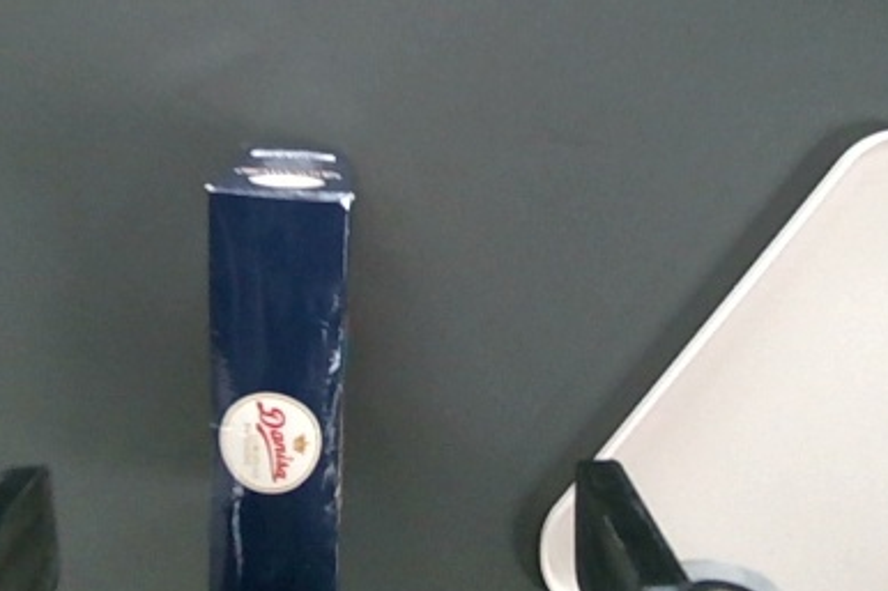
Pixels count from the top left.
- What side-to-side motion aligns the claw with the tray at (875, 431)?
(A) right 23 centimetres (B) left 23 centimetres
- (A)
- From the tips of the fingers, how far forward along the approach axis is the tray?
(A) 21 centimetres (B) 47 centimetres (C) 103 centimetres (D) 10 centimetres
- (A)
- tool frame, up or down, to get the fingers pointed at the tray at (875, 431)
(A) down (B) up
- (A)
